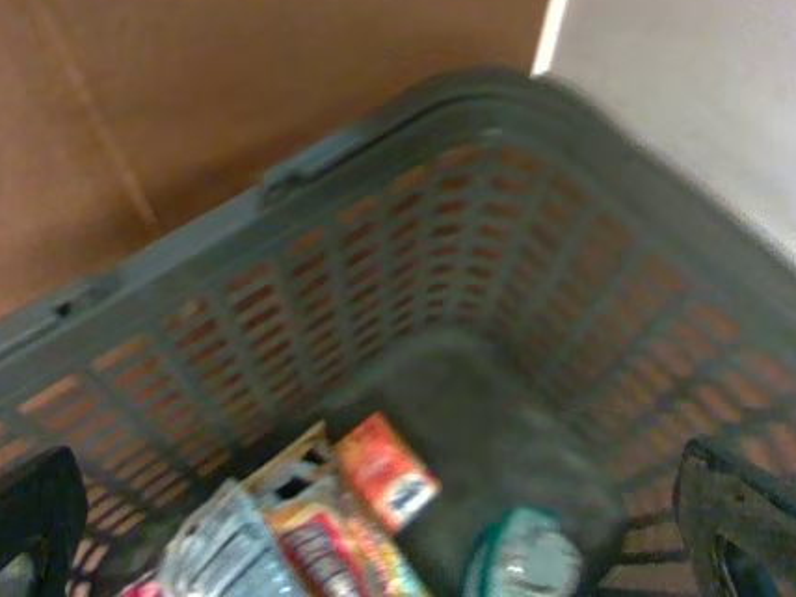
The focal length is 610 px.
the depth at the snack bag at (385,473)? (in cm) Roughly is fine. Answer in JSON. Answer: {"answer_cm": 44}
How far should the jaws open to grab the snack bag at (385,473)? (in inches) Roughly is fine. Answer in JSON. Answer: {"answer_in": 2}
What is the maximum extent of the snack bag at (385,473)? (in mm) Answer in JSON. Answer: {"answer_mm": 75}
